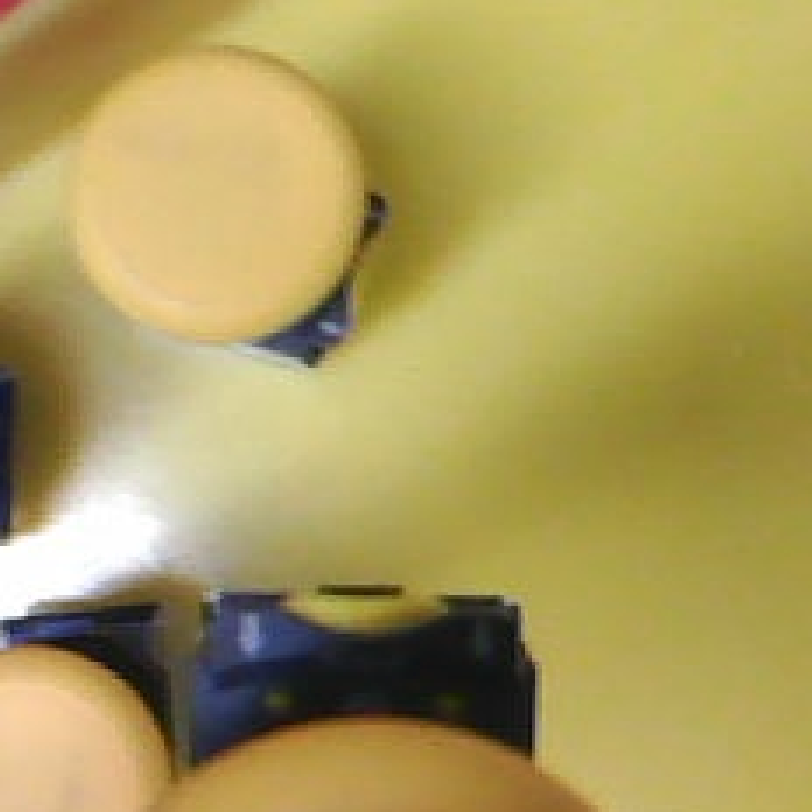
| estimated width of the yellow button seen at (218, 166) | 3.7 centimeters |
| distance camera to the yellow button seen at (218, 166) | 21.9 centimeters |
